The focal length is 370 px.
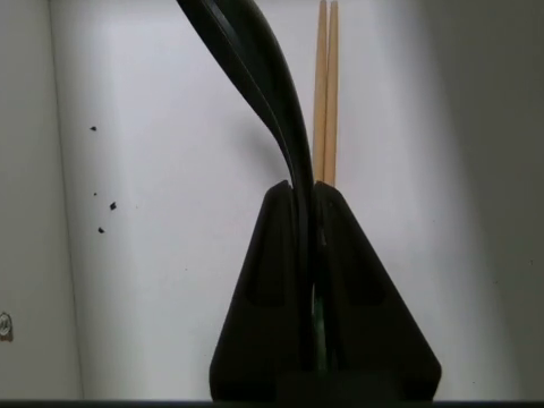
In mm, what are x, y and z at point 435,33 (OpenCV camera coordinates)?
(96, -100, 214)

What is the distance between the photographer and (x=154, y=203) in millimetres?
199

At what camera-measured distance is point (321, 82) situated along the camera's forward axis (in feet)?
0.68

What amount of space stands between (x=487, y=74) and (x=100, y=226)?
235 millimetres

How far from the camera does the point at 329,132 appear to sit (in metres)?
0.20

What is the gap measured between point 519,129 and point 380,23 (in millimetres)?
100

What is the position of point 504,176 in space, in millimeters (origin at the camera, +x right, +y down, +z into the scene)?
(128, -15, 201)

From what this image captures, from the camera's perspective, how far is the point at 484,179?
20.0cm

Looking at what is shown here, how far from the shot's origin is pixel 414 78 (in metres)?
0.21

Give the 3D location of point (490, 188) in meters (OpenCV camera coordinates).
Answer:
(0.119, -0.008, 0.199)

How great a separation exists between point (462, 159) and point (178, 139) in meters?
0.16

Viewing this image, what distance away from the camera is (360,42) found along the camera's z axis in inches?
8.36

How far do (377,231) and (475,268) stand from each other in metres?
0.06

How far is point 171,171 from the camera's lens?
201 millimetres

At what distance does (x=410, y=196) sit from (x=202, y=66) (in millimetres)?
137

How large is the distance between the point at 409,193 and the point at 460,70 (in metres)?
0.08

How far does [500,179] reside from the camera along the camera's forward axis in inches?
7.89

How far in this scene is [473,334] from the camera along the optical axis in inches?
7.32
